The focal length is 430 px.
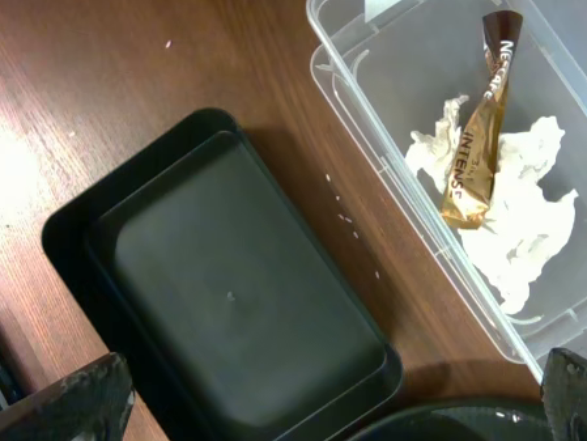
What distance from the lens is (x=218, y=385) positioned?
37.7 centimetres

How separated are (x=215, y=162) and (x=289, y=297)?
0.439ft

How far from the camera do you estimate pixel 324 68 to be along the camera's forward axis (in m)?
0.370

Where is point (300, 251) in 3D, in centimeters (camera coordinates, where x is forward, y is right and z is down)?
(36.9, 0.7, 2.7)

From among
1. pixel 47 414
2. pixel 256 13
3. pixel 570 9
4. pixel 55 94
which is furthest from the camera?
pixel 55 94

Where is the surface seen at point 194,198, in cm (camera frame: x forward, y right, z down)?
(38.3, -8.5, -1.9)

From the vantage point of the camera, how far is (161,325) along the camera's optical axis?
0.385 meters

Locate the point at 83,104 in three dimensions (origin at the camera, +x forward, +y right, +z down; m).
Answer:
(0.403, -0.187, -0.105)

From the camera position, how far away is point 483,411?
0.340m

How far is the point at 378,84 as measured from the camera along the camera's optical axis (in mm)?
363

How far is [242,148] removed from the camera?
377 millimetres

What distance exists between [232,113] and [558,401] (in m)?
0.346

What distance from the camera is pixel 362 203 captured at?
364mm

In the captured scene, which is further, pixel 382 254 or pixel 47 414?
pixel 382 254

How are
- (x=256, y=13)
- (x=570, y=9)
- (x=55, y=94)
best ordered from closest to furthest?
(x=570, y=9), (x=256, y=13), (x=55, y=94)

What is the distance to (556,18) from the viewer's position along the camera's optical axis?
0.328 metres

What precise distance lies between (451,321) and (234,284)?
0.623ft

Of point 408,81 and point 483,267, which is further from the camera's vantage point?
point 408,81

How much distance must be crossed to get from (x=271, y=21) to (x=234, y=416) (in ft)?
1.142

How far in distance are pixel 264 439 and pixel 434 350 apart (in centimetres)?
16.6

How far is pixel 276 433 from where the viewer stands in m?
0.368

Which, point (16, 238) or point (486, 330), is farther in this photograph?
point (16, 238)

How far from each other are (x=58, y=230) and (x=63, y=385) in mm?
329
